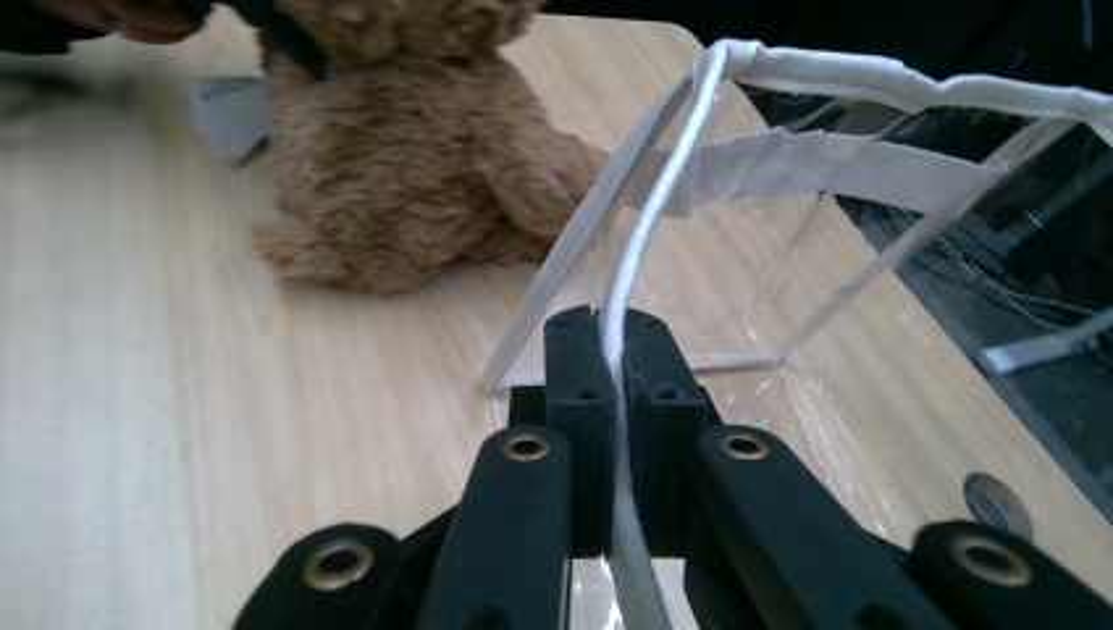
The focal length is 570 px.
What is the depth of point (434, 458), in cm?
27.8
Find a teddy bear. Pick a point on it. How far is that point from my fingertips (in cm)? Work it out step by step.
Where the fingertips would meet: at (600, 358), depth ≈ 11.2 cm
Teddy bear: at (431, 177), depth ≈ 25.7 cm
Forward = object depth − fingertip depth = 25.7 − 11.2 = 14.5 cm
Right of the fingertips ≈ -6.4 cm
Down from the fingertips ≈ -7.1 cm
Straight-line distance = √(forward² + right² + down²) = √(14.5² + (-6.4)² + (-7.1)²) = 17.4 cm
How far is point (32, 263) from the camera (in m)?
0.276
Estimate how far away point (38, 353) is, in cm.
25.4
